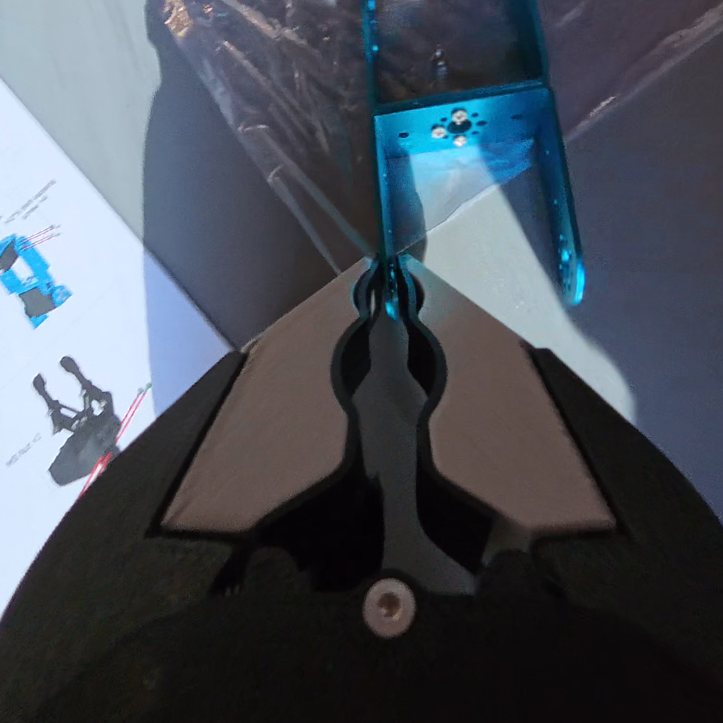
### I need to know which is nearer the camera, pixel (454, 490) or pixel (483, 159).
pixel (454, 490)

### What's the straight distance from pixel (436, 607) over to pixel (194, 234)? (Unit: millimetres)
159

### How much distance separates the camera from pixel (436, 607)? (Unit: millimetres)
55

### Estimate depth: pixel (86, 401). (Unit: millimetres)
177

